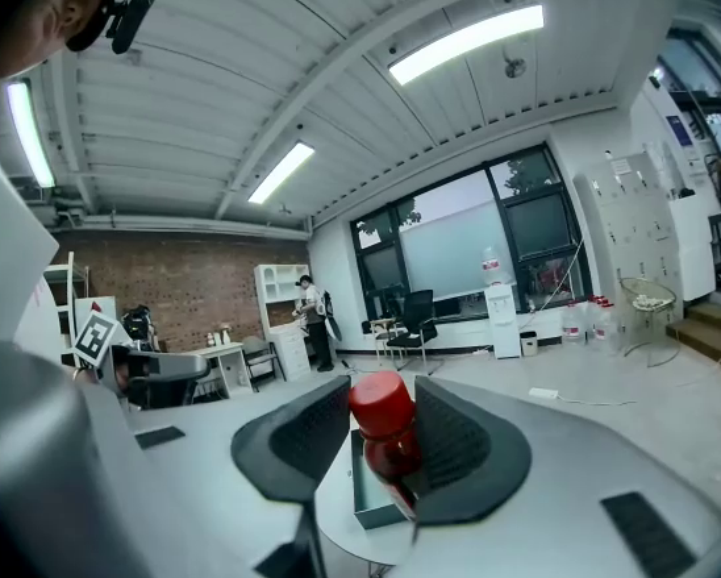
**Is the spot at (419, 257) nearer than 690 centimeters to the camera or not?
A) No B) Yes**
B

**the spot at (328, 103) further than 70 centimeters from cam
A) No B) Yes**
B

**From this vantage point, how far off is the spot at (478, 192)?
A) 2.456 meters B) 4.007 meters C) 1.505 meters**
A

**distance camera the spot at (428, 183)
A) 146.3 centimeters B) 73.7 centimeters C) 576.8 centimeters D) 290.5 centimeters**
D

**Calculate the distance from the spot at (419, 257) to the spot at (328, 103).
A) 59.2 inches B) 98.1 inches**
B

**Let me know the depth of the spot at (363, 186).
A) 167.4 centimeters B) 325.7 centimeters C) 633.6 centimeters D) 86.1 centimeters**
B

